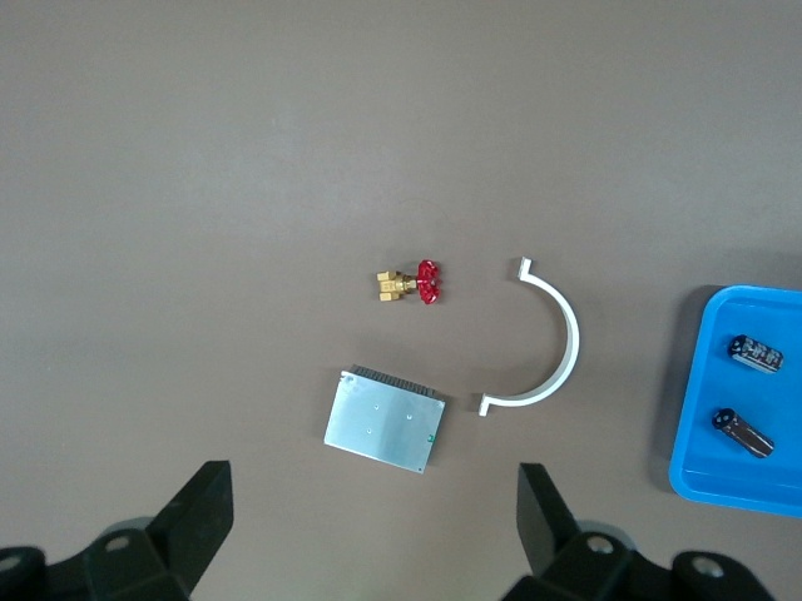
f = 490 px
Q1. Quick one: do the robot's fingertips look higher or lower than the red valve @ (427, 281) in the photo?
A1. The robot's fingertips are lower in the photo.

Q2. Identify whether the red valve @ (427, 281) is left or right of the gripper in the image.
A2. Right, I think.

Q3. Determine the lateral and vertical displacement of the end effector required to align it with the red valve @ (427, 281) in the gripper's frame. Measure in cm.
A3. You'd move 3.6 centimeters to the right and 5.6 centimeters up.

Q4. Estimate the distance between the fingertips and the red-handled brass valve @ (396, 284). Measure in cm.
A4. That's about 42.1 centimeters.

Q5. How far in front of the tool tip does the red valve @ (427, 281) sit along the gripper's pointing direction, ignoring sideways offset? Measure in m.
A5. Roughly 0.395 meters.

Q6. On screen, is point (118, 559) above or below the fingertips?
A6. In the photo, point (118, 559) is below the fingertips.

